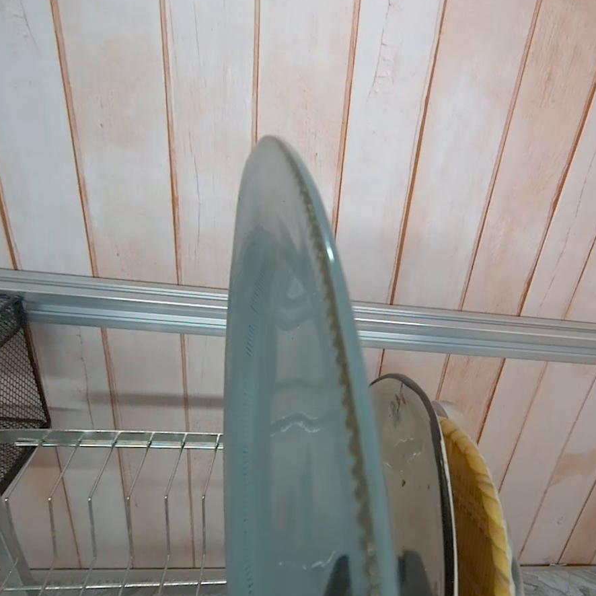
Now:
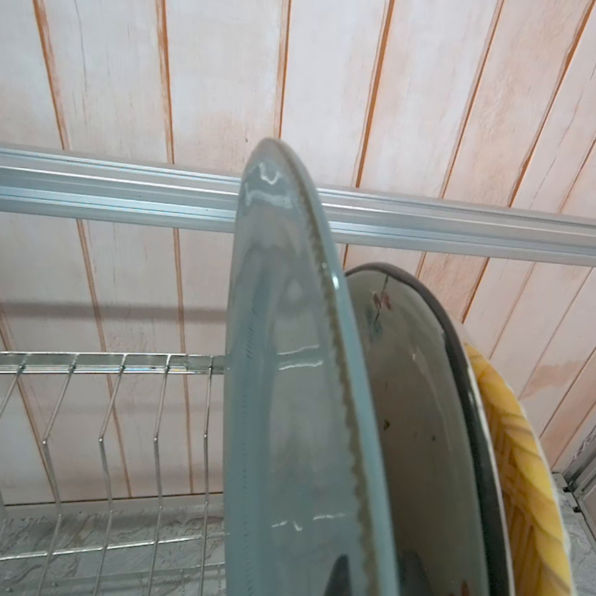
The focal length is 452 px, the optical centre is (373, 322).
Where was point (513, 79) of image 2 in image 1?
[511, 220]
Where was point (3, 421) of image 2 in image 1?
[100, 488]
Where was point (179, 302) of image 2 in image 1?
hidden
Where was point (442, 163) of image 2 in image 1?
[459, 283]
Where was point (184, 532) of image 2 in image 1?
out of view
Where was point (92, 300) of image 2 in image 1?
[184, 392]
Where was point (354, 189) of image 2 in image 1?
[389, 305]
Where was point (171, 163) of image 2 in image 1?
hidden
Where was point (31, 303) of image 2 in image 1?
[139, 394]
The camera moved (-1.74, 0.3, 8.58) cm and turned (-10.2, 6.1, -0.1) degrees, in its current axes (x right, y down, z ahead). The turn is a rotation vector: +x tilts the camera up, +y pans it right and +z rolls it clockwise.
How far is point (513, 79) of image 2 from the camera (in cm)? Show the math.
In image 1: (511, 220)
Lens distortion: small, but non-square pixels can throw off triangulation
Estimated depth ≈ 33.7 cm
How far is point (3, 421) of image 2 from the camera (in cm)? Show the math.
In image 1: (100, 488)
Lens distortion: small, but non-square pixels can throw off triangulation
Estimated depth ≈ 44.4 cm
